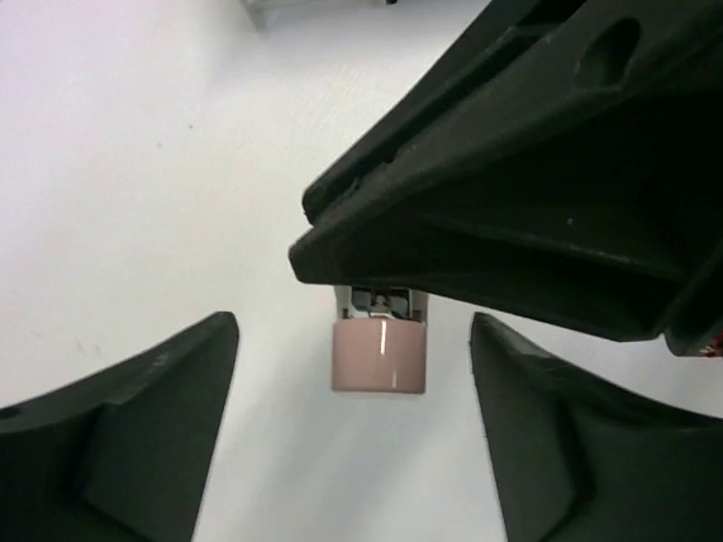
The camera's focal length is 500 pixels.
Q1. Estimate how far from the lens the spot at <106, 150> is.
Options: 187 millimetres | 905 millimetres | 1990 millimetres | 411 millimetres
A1. 411 millimetres

Q2. Estimate the distance between the camera and the spot at <491, 172>.
Options: 131 millimetres | 207 millimetres | 53 millimetres | 84 millimetres
A2. 84 millimetres

Q3. Say whether the spot at <205, 313> sits closer to the lens than the spot at <432, 133> does.
Options: Yes | No
A3. No

Q4. What's farther from the viewpoint: the spot at <609, 157> or the spot at <195, 367>?
Options: the spot at <195, 367> | the spot at <609, 157>
A4. the spot at <195, 367>

Q5. Can you measure the spot at <106, 150> to the spot at <491, 172>?
Options: 222 millimetres | 411 millimetres
A5. 411 millimetres

Q6. Judging from the image, how far is the spot at <432, 133> from the spot at <195, 367>?
Options: 132 millimetres | 75 millimetres | 231 millimetres
A6. 75 millimetres

Q7. Report the point-to-point distance between the spot at <39, 414> and the spot at <609, 157>.
Options: 52 millimetres | 180 millimetres | 28 millimetres | 97 millimetres
A7. 97 millimetres

Q8. Please report the distance between the lens and the spot at <39, 414>.
Options: 112 millimetres | 74 millimetres
A8. 74 millimetres

